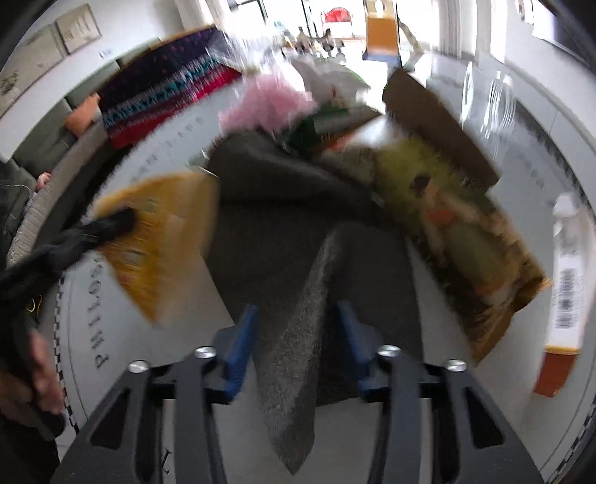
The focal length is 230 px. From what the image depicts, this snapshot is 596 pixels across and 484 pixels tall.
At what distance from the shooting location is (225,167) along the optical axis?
0.153 meters

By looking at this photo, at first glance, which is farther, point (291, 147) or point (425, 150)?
point (291, 147)

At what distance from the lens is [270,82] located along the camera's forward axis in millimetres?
177

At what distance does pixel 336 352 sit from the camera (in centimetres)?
10.8

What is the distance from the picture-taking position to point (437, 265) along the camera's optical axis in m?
0.112

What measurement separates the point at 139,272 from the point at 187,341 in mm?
63

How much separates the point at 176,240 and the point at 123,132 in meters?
1.805

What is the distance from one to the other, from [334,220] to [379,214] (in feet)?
0.101

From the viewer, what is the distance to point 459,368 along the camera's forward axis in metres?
0.059

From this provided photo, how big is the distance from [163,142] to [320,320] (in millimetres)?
392

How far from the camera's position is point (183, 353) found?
0.132 metres

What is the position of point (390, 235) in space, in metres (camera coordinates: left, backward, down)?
(-0.060, -0.142, -0.005)

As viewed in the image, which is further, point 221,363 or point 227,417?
point 227,417

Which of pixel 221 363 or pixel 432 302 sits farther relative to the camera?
pixel 432 302

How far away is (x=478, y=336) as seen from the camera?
0.088m

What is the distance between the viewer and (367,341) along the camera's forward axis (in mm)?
82

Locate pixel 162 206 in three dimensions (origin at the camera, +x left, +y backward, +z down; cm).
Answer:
(7.9, -11.9, -2.2)
